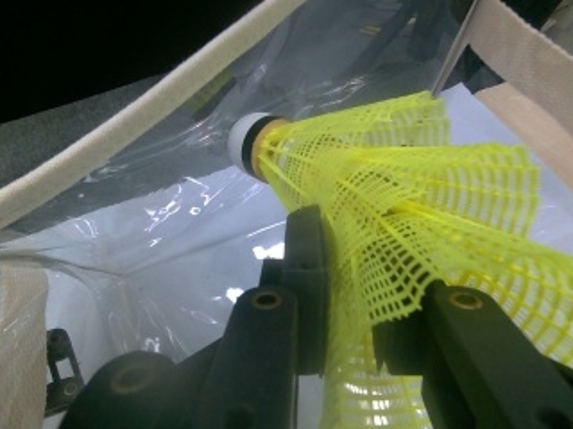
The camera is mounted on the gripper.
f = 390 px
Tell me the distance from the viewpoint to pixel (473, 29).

188 mm

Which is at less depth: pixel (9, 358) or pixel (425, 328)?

pixel (425, 328)

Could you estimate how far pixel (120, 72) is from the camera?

942 mm

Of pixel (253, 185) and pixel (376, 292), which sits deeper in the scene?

pixel (253, 185)

